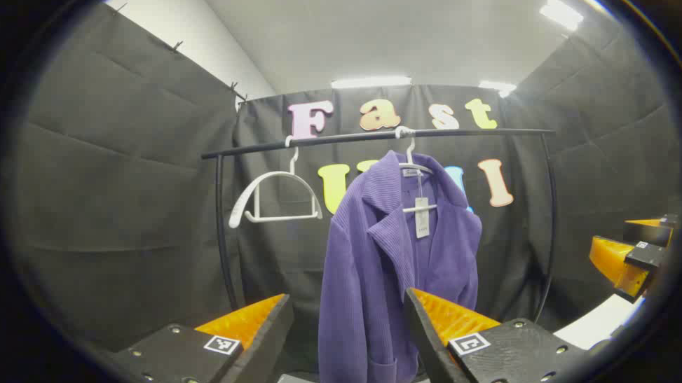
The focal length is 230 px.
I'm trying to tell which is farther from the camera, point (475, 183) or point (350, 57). Point (350, 57).
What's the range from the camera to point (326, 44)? 1.94 m.
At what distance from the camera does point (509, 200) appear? 0.91 m.
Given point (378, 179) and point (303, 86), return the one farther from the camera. Point (303, 86).
